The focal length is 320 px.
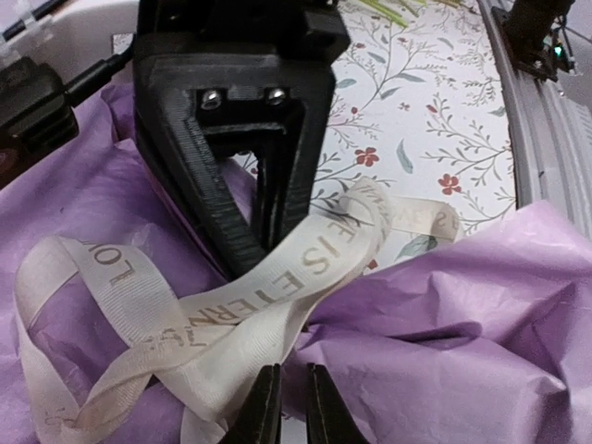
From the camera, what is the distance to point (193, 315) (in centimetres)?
8.8

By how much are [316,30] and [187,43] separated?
3.9 centimetres

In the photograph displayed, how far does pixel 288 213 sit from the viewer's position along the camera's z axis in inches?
3.97

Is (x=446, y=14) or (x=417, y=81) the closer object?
(x=417, y=81)

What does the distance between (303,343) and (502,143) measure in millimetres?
239

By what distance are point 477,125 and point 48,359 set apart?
1.101 ft

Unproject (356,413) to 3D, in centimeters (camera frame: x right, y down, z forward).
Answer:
(2.0, 6.0, 8.4)

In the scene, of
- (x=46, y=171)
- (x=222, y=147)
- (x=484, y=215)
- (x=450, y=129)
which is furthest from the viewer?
(x=450, y=129)

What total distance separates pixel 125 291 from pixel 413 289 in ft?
0.293

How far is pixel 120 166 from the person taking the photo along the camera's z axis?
0.538ft

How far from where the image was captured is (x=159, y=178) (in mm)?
107

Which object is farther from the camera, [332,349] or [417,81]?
[417,81]

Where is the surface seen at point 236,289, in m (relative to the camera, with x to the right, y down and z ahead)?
(-0.017, 0.021, 0.090)

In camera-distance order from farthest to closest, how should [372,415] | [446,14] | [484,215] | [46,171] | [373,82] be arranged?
[446,14]
[373,82]
[484,215]
[46,171]
[372,415]

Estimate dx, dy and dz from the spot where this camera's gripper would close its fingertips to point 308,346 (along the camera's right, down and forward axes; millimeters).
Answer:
(5, -9, 4)

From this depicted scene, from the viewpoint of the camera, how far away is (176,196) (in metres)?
0.102

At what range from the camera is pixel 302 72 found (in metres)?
0.096

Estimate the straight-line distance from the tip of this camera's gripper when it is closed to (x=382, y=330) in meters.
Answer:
0.035

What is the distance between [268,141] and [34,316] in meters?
0.139

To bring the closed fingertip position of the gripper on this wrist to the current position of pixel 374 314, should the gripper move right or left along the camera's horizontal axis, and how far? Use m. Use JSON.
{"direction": "right", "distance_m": 0.028}

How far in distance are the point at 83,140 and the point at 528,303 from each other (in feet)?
0.755

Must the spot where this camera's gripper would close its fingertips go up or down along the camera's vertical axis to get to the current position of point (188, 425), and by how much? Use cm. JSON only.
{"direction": "down", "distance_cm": 2.1}

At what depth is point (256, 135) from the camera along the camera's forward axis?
0.361 ft

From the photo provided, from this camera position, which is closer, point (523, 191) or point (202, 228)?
point (202, 228)

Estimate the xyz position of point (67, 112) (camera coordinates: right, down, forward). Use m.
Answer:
(-0.070, -0.033, 0.077)

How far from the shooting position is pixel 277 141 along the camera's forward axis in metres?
0.111

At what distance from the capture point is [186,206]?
0.331 ft
